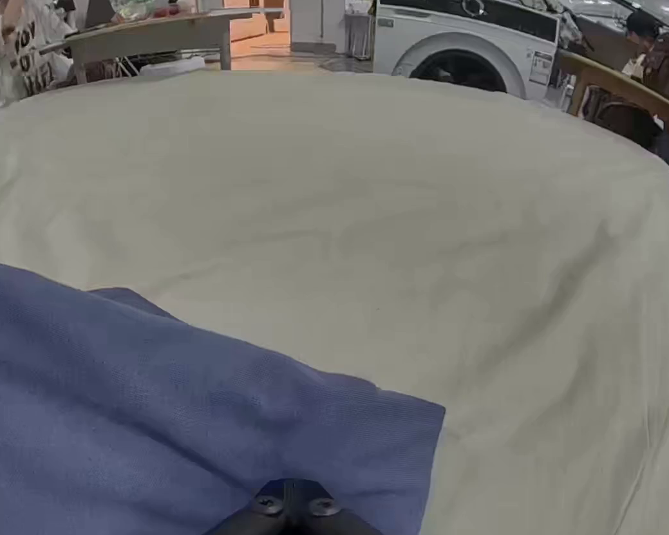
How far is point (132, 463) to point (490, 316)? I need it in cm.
Looks like 18.4 cm.
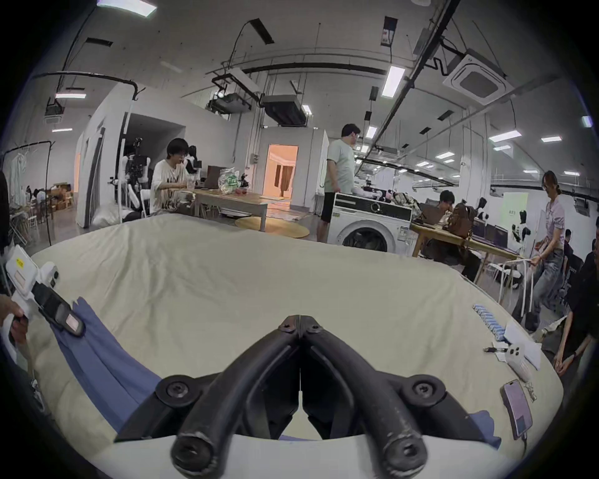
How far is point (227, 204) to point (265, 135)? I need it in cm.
Looks like 588.2 cm.
